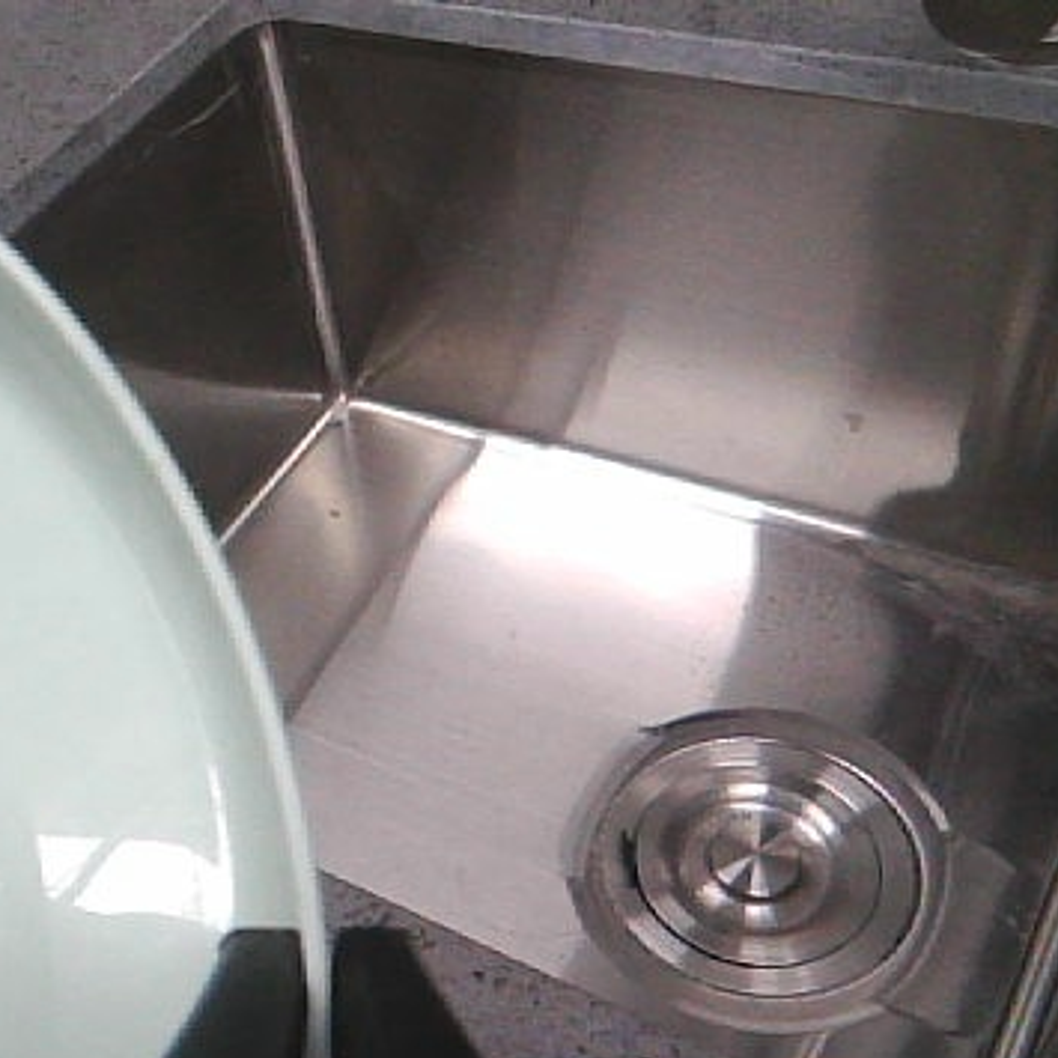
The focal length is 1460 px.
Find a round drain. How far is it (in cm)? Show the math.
Location: (764, 850)
Edges: (613, 795), (921, 915)
Size in pixels = √((921 - 613)² + (915 - 795)²) = 331 px
Physical size ≈ 11.7 cm
Depth = focal length × physical size / size in pixels = 1460 × 11.7 / 331 = 51.6 cm
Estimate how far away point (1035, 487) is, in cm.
56.4
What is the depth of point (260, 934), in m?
0.113
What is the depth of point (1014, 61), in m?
0.463
